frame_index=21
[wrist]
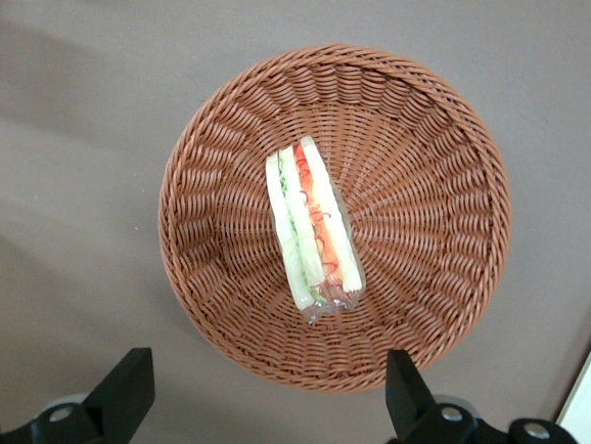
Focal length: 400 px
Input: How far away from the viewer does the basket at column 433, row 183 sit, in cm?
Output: 35.8 cm
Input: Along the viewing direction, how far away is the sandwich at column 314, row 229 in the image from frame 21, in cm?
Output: 27.9 cm
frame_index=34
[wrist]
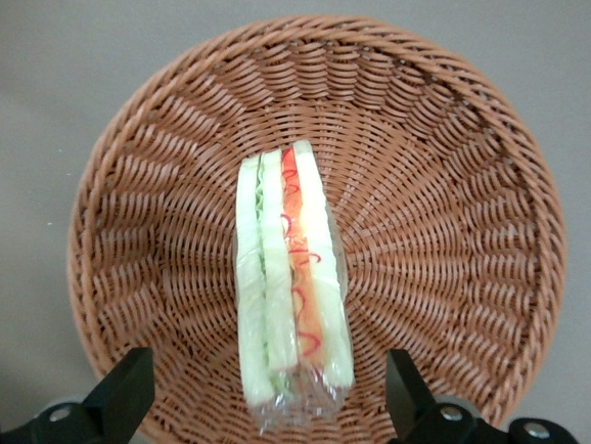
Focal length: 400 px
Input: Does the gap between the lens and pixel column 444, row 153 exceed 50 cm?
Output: no
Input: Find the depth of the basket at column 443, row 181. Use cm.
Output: 26.6 cm
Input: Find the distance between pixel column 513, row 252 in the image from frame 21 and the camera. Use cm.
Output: 38.0 cm
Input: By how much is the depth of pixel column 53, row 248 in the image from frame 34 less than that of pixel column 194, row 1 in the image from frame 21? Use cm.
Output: 7.6 cm
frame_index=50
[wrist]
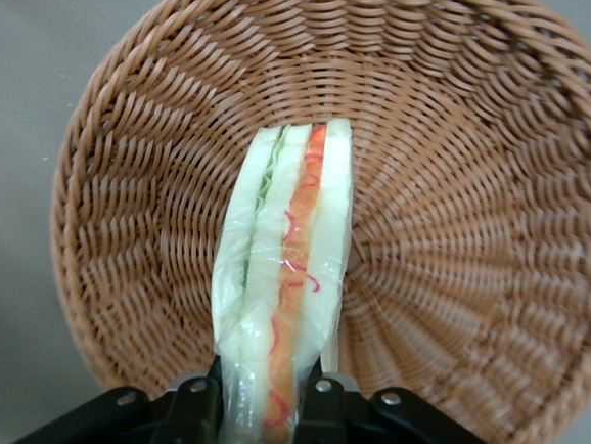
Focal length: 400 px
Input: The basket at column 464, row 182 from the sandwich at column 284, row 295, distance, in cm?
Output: 13.2 cm
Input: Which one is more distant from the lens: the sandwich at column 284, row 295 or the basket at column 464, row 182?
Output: the basket
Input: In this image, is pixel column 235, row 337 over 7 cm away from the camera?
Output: yes
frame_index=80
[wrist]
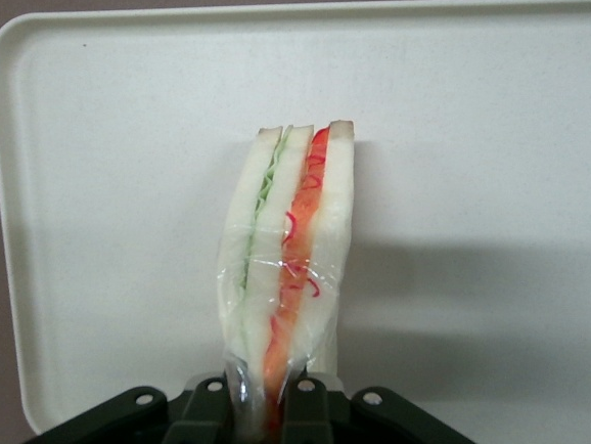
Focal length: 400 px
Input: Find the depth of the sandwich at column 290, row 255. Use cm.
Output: 13.9 cm
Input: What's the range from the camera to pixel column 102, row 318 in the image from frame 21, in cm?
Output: 41.1 cm
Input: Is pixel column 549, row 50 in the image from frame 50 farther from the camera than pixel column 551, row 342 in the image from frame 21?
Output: no
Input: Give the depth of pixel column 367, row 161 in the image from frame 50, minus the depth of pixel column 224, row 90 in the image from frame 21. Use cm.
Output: -9.5 cm
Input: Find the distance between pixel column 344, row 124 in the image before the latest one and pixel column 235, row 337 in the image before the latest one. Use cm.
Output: 11.3 cm
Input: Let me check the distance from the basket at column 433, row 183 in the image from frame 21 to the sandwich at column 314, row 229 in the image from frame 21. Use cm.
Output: 14.2 cm
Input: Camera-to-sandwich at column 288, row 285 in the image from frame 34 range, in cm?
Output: 17.7 cm
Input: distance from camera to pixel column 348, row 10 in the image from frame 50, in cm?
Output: 19.3 cm
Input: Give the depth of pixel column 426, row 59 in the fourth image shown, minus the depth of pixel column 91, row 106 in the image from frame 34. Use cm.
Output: -7.3 cm
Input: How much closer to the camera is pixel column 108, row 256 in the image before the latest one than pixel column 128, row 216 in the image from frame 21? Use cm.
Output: 16.9 cm
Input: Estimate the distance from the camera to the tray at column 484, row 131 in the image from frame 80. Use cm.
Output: 20.9 cm
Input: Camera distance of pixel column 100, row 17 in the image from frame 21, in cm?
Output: 37.1 cm
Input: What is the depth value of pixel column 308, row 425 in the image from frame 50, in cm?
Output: 9.2 cm
